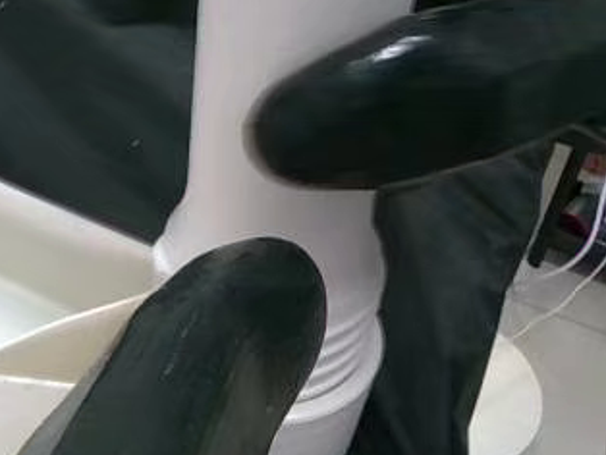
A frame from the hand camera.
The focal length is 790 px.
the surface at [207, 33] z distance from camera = 14.9 centimeters
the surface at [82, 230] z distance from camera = 23.0 centimeters
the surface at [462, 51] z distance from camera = 12.1 centimeters
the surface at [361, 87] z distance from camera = 11.8 centimeters
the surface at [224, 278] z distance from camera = 8.5 centimeters
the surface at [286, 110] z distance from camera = 12.2 centimeters
